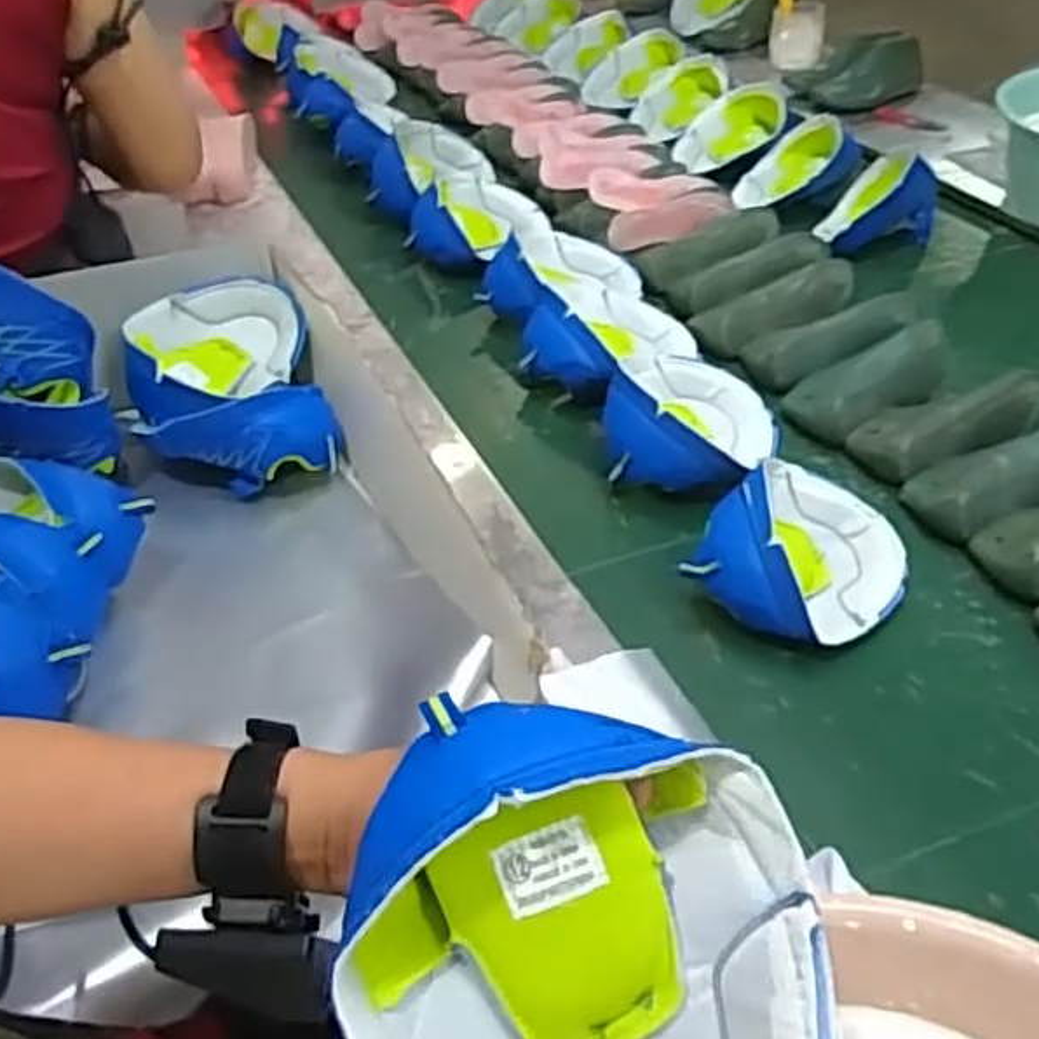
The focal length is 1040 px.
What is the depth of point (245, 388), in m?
0.89
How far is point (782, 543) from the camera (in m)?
0.76
